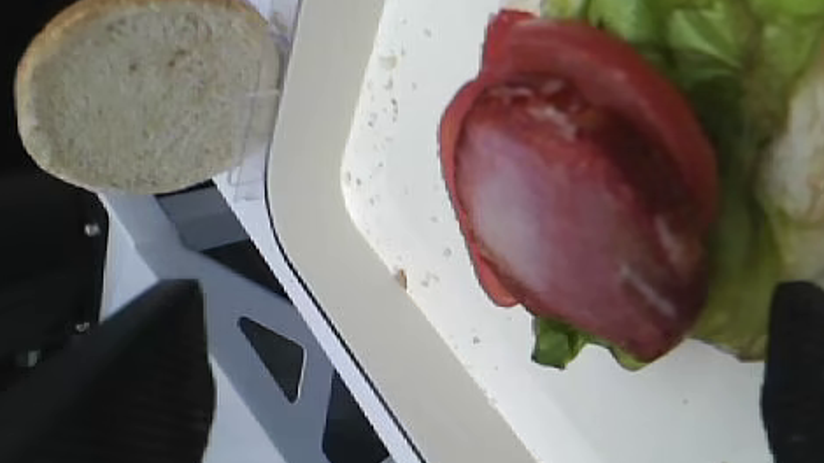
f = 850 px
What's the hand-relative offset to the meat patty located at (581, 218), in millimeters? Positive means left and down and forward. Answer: [-15, -8, +22]
